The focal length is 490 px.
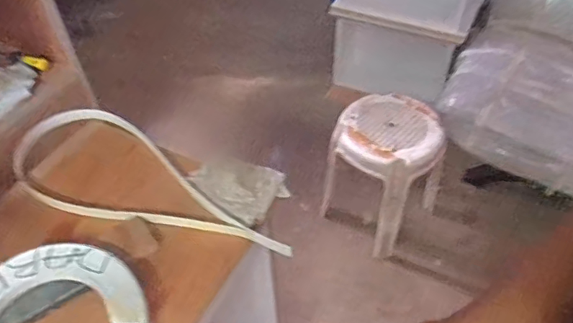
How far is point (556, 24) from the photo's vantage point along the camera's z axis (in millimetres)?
1912

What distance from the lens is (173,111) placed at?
2365 millimetres

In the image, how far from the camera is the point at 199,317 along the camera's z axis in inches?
27.09

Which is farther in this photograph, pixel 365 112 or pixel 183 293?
pixel 365 112

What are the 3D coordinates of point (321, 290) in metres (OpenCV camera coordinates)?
(0.114, 0.422, 1.606)

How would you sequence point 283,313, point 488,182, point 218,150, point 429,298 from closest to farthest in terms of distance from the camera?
point 283,313 < point 429,298 < point 488,182 < point 218,150

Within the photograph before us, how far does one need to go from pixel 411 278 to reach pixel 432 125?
540 millimetres

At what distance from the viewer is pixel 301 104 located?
2.12m

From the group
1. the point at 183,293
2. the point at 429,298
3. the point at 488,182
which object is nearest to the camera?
the point at 183,293

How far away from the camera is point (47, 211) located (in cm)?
76.2

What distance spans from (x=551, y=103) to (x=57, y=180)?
5.119 ft

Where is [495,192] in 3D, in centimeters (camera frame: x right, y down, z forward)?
(87.6, 12.8, 206.1)

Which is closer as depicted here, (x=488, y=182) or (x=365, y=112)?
(x=365, y=112)

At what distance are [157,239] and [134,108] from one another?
5.823 feet

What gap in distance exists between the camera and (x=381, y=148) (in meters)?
1.48

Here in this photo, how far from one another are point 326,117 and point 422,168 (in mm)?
729

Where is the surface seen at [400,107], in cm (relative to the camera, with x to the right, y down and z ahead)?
(36.9, -17.4, 159.3)

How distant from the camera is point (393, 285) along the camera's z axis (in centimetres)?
168.2

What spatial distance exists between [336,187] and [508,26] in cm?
100.6

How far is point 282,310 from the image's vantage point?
59.89 inches

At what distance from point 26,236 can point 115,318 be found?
0.715ft

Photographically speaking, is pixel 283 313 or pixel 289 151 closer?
pixel 283 313

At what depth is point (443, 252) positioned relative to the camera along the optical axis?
1.75 meters
